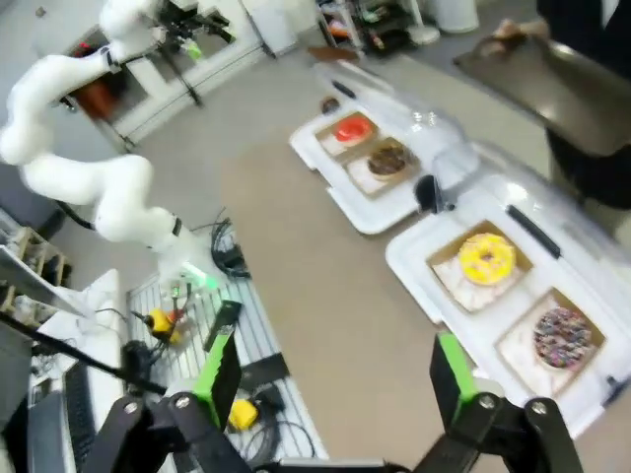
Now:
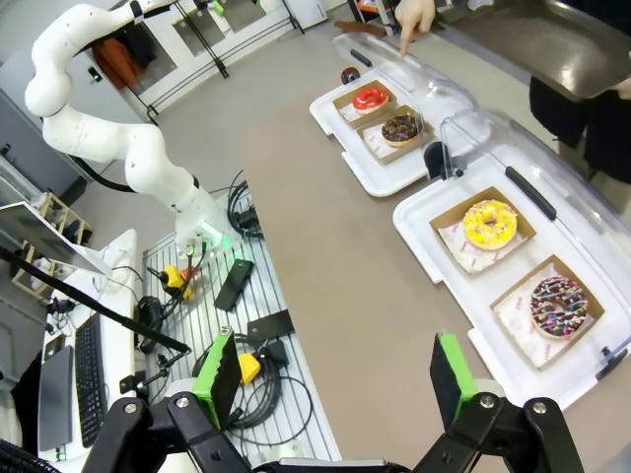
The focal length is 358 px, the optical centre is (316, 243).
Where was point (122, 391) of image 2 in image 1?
hidden
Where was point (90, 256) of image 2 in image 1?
[71, 299]
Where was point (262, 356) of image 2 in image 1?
[258, 401]
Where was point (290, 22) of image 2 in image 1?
[260, 47]
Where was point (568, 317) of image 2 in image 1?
[570, 349]
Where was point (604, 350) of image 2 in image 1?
[609, 379]
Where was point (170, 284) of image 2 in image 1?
[156, 328]
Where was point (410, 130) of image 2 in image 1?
[397, 163]
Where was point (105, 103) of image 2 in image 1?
[80, 135]
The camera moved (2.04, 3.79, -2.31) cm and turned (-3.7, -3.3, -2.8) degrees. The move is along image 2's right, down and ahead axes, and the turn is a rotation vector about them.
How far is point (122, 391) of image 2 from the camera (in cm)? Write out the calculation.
In image 1: hidden, so can't triangulate
Depth ≈ 82.1 cm
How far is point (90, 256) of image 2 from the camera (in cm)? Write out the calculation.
In image 1: (71, 299)
Lens distortion: too large to triangulate
Depth ≈ 92.5 cm
